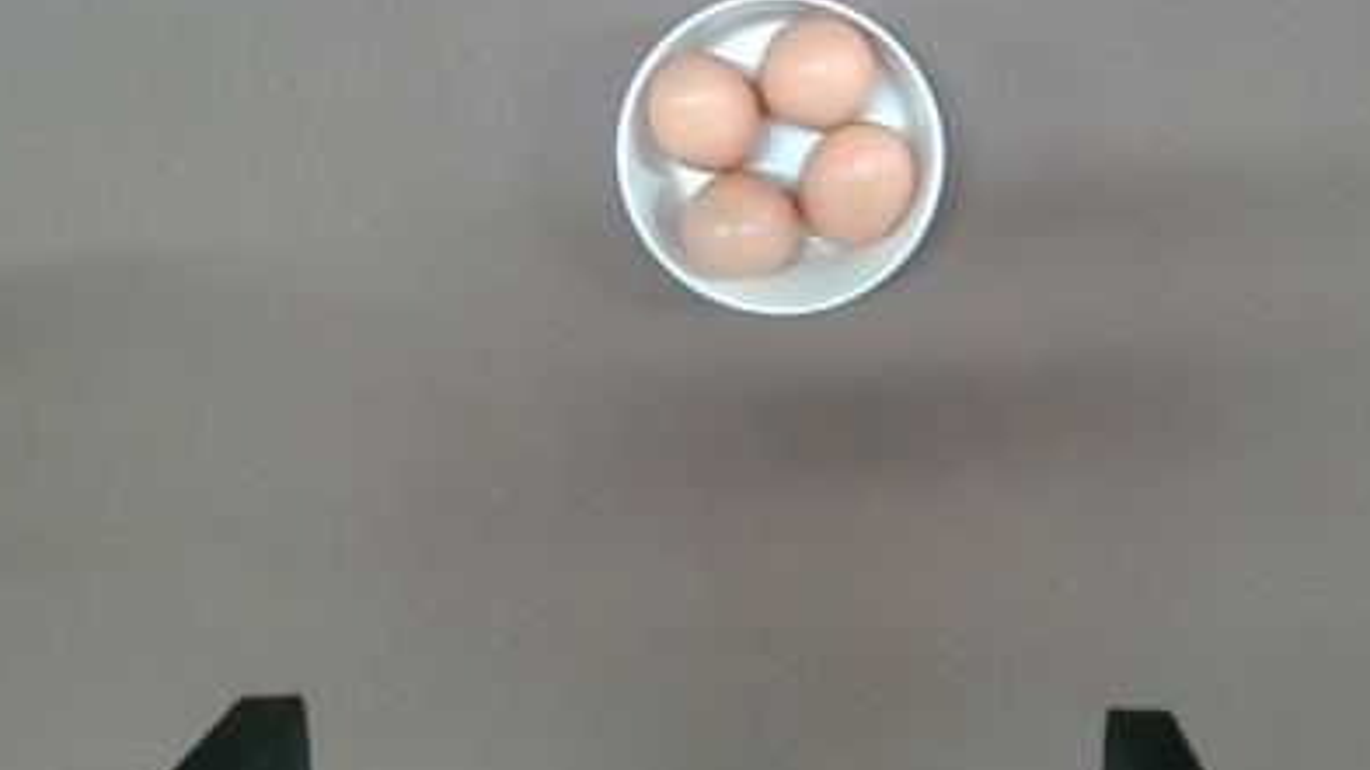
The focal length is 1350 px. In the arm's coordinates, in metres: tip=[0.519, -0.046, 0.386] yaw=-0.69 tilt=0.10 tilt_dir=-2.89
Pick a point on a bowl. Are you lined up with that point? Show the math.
Bowl: pixel (824, 273)
Going straight down, the gripper lands at: (821, 224)
Offset right in the image ≈ 0.001 m
Offset up in the image ≈ -0.020 m
Image right, in the arm's axes = (cos(yaw), sin(yaw)) = (cos(-0.69), sin(-0.69)) = (0.771, -0.637)
Image up, in the arm's axes = (-sin(yaw), cos(yaw)) = (0.637, 0.771)
Move = offset right × image right + offset up × image up = 0.001 × (0.771, -0.637) + (-0.020) × (0.637, 0.771) = (-0.012, -0.016) m
New position = tip + move = (0.519, -0.046) + (-0.012, -0.016) = (0.507, -0.062) m
Length of the move = √((-0.012)² + (-0.016)²) = 0.02000 m
Lined up (within 0.02 m)? 0.02000 ≥ 0.02, so no
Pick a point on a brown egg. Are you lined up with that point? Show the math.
Brown egg: pixel (855, 186)
Going straight down, the gripper lands at: (821, 224)
Offset right in the image ≈ 0.014 m
Offset up in the image ≈ 0.015 m
Image right, in the arm's axes = (cos(yaw), sin(yaw)) = (cos(-0.69), sin(-0.69)) = (0.771, -0.637)
Image up, in the arm's axes = (-sin(yaw), cos(yaw)) = (0.637, 0.771)
Move = offset right × image right + offset up × image up = 0.014 × (0.771, -0.637) + 0.015 × (0.637, 0.771) = (0.020, 0.003) m
New position = tip + move = (0.519, -0.046) + (0.020, 0.003) = (0.539, -0.043) m
Length of the move = √(0.020² + 0.003²) = 0.02022 m
Lined up (within 0.02 m)? 0.02022 ≥ 0.02, so no
